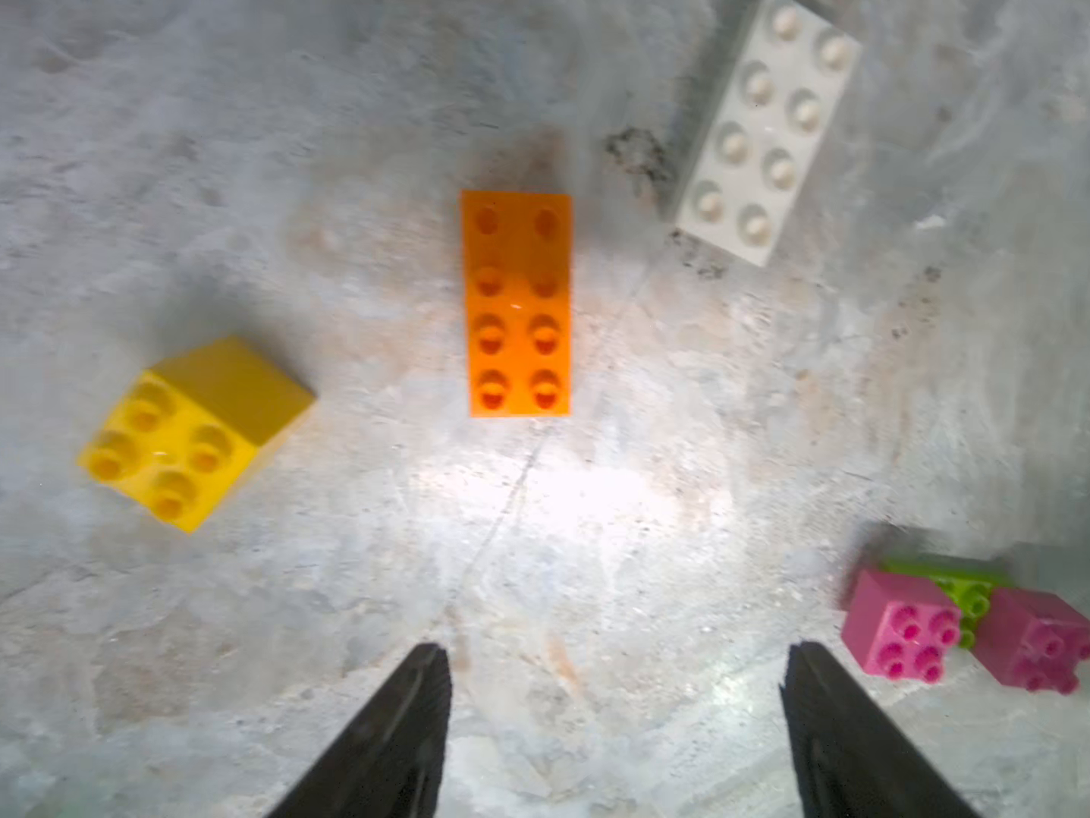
1. For a two-finger grasp, how wide is the orange brick located at (516,228) in centimeters? Tell me briefly.
Close to 3.0 cm.
2. The orange brick located at (516,228) vs the pink square lego brick located at (901,626), which is nearer the lens? Tell me briefly.
The closer one is the orange brick.
3. Could you estimate how far the yellow brick located at (208,411) is from the camera in centimeters? Tell me briefly.
13.2 cm.
